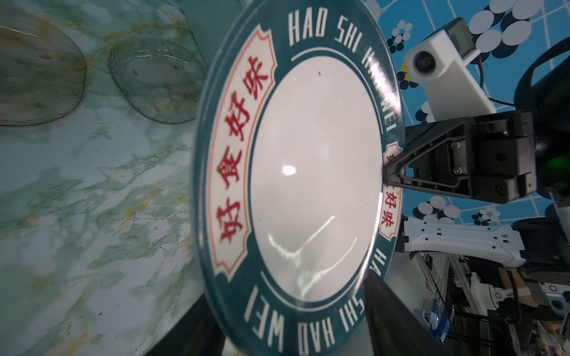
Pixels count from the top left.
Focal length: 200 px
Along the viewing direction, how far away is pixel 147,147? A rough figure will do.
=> Estimated at 310 mm.
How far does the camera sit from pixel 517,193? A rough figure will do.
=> Pixel 517,193 sits about 155 mm away.
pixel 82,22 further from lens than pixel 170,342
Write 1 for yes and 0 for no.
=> 1
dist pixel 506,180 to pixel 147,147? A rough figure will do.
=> That's roughly 424 mm.
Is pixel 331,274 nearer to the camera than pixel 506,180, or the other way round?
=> Pixel 331,274 is closer to the camera.
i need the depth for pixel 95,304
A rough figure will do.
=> Its depth is about 235 mm.
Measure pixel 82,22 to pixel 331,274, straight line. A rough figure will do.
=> Approximately 466 mm.
